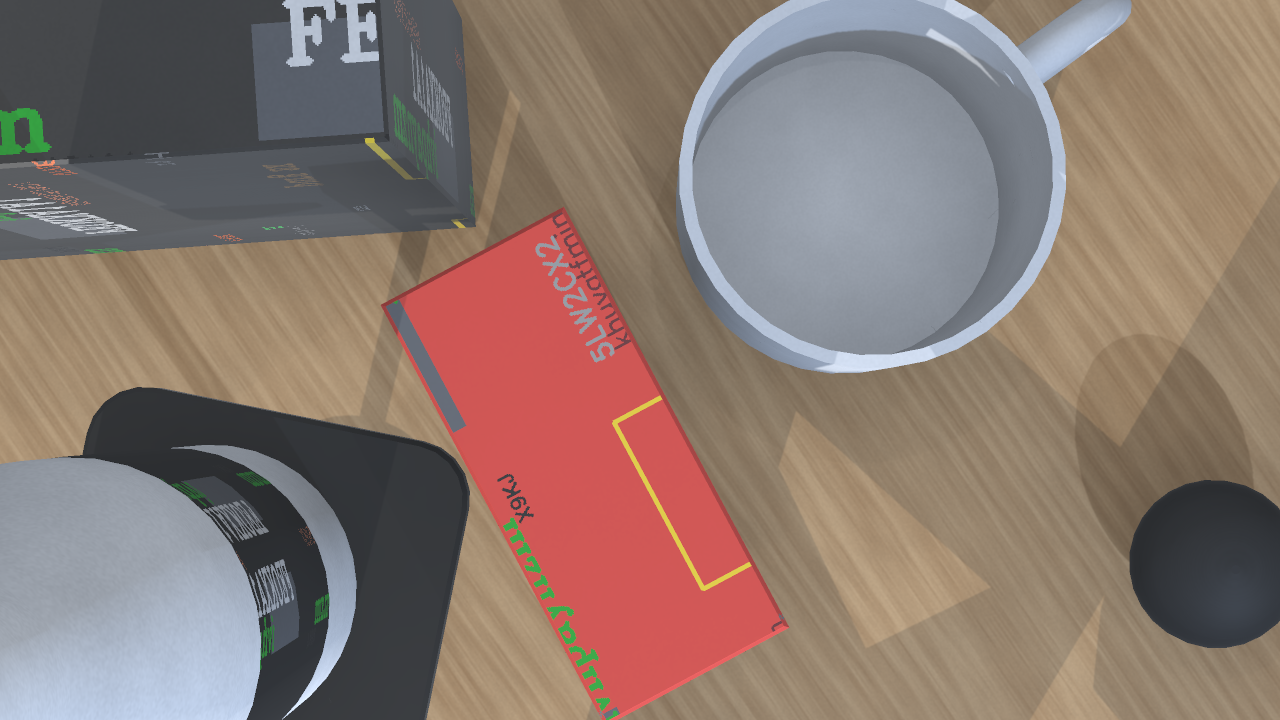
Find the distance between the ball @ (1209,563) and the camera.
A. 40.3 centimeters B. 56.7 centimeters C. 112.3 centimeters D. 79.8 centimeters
B.
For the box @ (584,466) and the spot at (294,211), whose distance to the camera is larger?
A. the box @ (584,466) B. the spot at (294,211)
B.
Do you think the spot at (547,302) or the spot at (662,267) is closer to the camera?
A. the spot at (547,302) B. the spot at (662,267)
A.
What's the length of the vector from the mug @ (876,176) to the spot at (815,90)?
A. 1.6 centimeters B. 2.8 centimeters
B.
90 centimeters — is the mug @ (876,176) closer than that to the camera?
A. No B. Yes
B.
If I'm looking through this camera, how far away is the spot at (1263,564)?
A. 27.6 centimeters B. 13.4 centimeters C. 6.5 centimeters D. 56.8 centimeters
D.
